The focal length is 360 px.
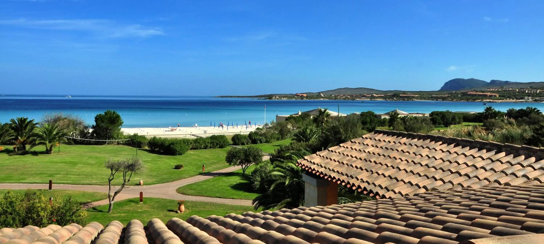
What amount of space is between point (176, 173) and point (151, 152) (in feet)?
47.4

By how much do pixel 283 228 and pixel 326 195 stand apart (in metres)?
5.53

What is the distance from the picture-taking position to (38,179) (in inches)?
1009

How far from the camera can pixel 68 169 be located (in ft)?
96.2

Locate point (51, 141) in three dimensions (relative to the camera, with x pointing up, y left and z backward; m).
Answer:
(-1.96, 21.73, -35.12)

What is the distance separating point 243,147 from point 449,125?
33454 mm

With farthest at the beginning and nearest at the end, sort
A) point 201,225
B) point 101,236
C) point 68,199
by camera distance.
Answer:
point 68,199 → point 201,225 → point 101,236

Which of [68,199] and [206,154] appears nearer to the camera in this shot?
[68,199]

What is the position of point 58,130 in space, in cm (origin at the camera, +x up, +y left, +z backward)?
(-87, 2161, -3600)

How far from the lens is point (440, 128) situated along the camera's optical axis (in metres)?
49.7

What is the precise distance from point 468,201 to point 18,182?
1102 inches

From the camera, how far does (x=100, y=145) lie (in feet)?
153

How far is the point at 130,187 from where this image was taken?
2486 cm

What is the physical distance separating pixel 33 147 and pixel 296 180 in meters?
34.4

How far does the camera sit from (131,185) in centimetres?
2580

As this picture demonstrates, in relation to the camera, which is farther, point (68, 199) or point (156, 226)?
point (68, 199)

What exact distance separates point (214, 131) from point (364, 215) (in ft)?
221

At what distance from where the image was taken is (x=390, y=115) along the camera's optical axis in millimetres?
56250

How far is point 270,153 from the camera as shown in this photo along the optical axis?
133ft

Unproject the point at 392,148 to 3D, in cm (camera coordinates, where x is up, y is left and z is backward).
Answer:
(-71, -319, -945)

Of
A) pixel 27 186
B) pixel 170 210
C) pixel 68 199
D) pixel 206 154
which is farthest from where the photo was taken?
pixel 206 154

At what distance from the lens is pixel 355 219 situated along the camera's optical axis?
165 inches
